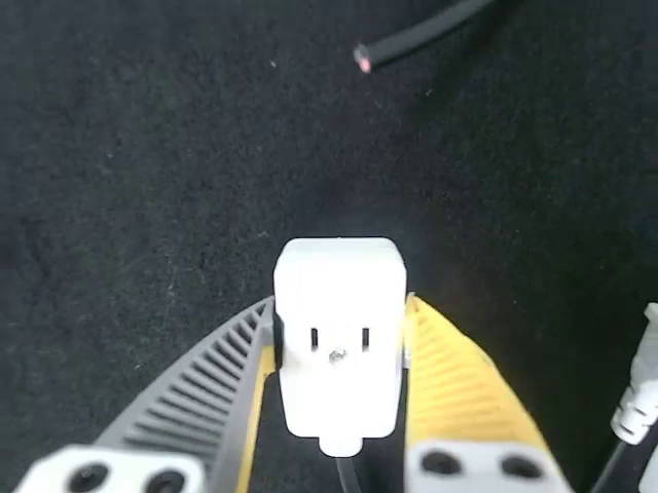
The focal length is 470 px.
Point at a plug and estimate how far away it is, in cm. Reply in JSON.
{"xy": [339, 287], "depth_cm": 10.8}
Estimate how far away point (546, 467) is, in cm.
6.9
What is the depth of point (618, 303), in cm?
13.3
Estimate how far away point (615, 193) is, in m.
0.13
